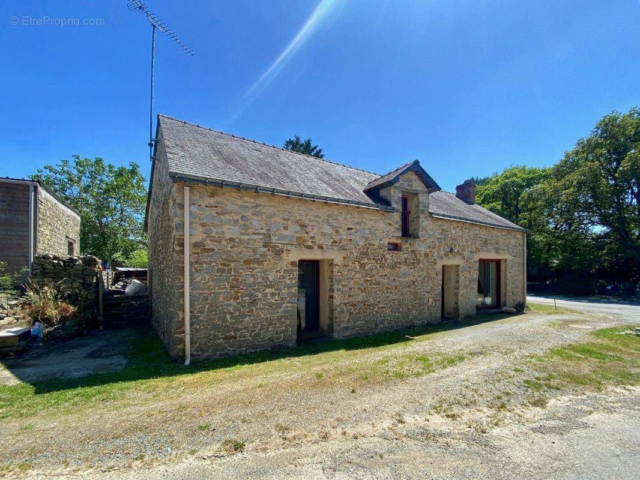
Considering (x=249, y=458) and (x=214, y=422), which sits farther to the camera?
(x=214, y=422)

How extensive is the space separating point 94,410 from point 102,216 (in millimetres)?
24066

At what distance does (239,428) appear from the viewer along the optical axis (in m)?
3.70

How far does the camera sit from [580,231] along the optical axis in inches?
975

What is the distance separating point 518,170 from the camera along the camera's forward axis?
3238 cm

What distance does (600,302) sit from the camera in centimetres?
1845

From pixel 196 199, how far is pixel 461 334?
894 centimetres

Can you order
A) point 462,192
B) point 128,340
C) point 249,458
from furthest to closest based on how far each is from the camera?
point 462,192
point 128,340
point 249,458

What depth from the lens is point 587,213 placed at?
79.9 ft

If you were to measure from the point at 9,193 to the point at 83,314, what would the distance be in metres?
6.15

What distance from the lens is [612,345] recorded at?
787 centimetres

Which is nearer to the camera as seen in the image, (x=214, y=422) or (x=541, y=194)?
(x=214, y=422)

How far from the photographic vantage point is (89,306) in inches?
354

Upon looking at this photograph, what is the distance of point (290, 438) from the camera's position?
348cm

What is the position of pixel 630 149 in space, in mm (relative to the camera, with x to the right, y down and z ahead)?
(25333, -7431, 22688)

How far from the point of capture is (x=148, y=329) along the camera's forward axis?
9609 mm

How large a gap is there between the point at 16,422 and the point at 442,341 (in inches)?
355

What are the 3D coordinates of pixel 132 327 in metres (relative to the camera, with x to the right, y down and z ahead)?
(-6.67, 3.13, 9.87)

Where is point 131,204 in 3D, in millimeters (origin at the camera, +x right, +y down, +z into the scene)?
(-16148, -3055, 23750)

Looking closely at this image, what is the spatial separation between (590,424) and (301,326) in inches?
249

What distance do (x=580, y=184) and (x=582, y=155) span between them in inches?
131

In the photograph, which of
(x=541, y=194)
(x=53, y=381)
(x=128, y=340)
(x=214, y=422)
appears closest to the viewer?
(x=214, y=422)
